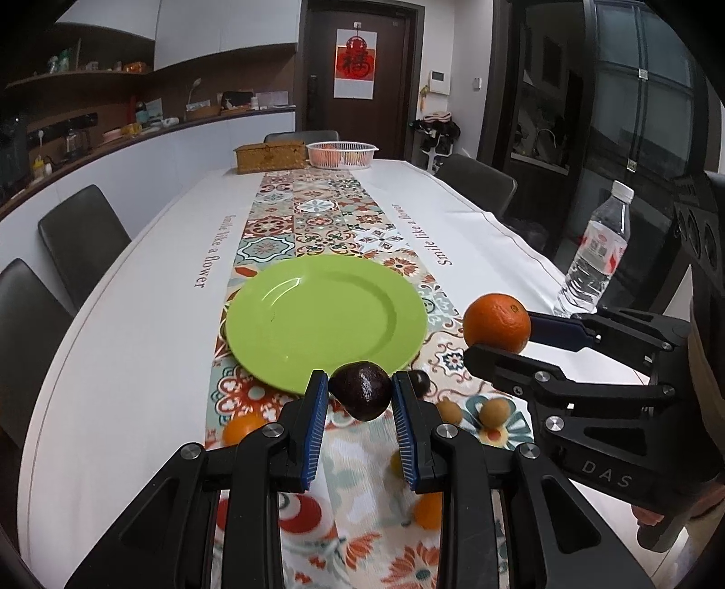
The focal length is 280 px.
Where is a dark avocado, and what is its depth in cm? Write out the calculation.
Position in the image: (361, 391)
Endpoints: (343, 365), (383, 412)
Size in pixels = sqrt((383 - 343)**2 + (412 - 365)**2) = 62 px
Actual size ~ 2.8 cm
Depth = focal length * actual size / size in pixels = 280 * 2.8 / 62 = 12.6 cm
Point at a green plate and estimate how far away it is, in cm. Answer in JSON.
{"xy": [326, 313], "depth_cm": 32.2}
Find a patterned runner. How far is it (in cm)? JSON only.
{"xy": [317, 218], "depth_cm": 54.5}
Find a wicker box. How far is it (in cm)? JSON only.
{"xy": [270, 156], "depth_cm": 86.1}
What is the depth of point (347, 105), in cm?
189.7
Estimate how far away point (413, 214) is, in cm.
59.2
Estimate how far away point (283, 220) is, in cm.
53.6
